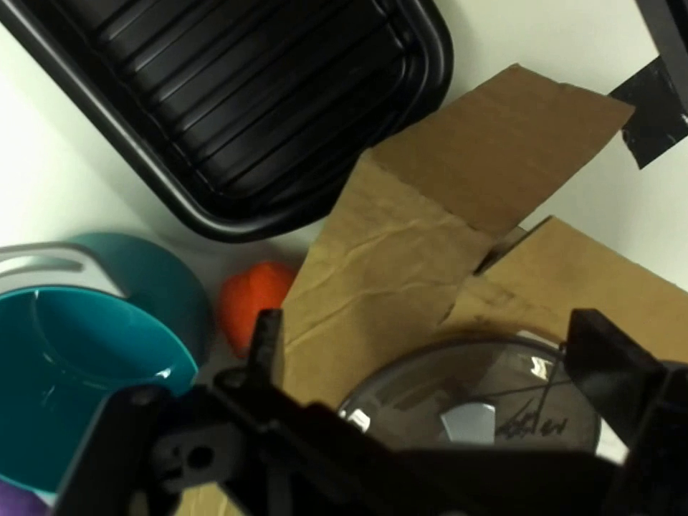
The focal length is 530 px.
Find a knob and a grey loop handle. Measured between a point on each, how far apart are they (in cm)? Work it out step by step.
Knob: pixel (467, 423), depth ≈ 19.5 cm
Grey loop handle: pixel (95, 275), depth ≈ 21.1 cm
Gap across the image ≈ 15.4 cm
Depth gap = 21.1 − 19.5 = 1.6 cm
Straight-line distance = √(gap across the image² + depth gap²) = √(15.4² + 1.6²) = 15.5 cm
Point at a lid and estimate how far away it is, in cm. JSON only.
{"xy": [469, 390], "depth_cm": 19.3}
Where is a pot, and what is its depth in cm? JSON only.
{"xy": [61, 380], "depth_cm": 30.1}
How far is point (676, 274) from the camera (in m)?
0.323
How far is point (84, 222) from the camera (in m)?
0.281
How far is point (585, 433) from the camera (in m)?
0.212
